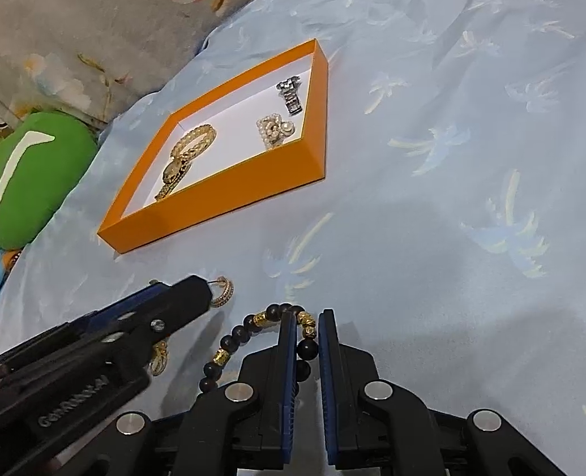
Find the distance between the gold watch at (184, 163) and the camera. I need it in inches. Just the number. 13.2
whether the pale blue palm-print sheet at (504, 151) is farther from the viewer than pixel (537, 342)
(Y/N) Y
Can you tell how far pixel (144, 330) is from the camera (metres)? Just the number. 0.121
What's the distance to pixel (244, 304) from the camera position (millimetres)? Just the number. 179
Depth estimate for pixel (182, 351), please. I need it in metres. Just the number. 0.180
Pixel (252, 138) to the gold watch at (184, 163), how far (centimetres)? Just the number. 7.9
